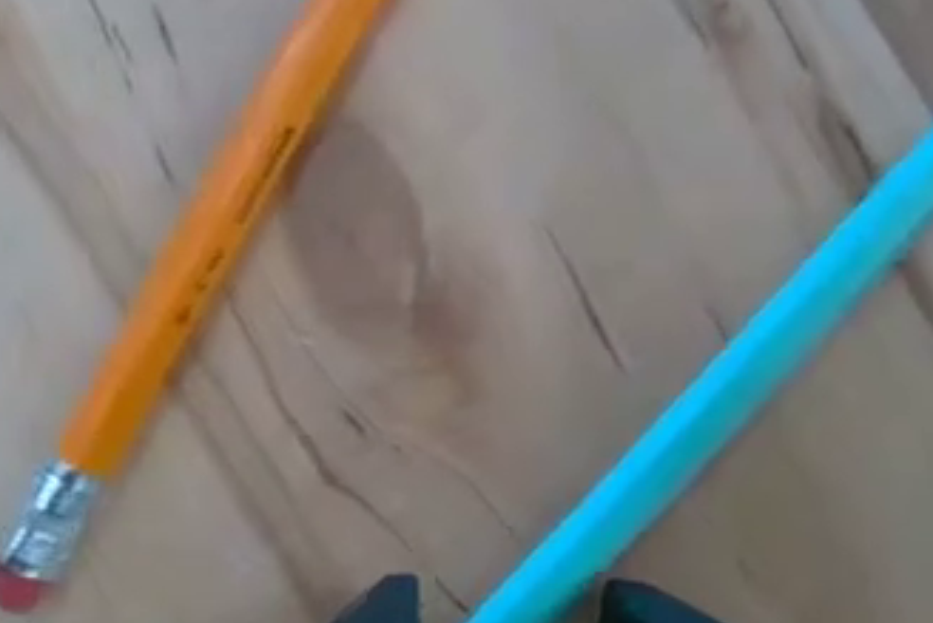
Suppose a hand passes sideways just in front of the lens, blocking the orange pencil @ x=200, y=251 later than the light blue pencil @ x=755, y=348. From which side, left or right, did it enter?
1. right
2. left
1.
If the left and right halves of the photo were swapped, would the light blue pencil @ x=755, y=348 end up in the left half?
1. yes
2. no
1.
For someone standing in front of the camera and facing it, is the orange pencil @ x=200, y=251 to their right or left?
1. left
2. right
2.
